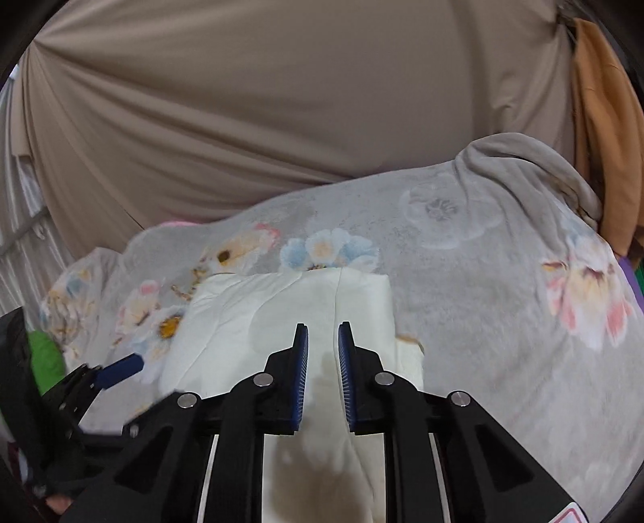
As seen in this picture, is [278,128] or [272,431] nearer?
[272,431]

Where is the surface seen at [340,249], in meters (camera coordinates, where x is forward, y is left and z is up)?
(0.417, -0.027, 0.033)

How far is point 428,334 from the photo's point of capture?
27.8 centimetres

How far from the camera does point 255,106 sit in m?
0.391

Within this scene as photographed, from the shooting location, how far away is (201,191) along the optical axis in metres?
0.545

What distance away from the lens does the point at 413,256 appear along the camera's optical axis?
1.203 feet

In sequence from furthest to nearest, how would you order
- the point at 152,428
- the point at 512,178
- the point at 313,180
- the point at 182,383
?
the point at 313,180, the point at 512,178, the point at 182,383, the point at 152,428

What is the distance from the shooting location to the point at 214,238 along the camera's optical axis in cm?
56.0

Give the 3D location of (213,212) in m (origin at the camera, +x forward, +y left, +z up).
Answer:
(0.596, 0.291, 0.149)

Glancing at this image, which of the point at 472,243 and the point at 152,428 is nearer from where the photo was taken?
the point at 152,428

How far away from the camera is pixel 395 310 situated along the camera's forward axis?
12.48 inches

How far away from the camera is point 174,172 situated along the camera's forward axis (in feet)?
1.626

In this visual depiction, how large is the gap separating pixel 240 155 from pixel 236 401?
0.528 meters

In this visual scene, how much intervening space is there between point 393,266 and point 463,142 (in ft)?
1.131

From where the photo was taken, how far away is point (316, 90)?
37.0 centimetres

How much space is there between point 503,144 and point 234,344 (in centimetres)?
52.3

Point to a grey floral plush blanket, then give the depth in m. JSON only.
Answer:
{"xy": [483, 290], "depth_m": 0.291}

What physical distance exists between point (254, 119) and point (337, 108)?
0.162 meters
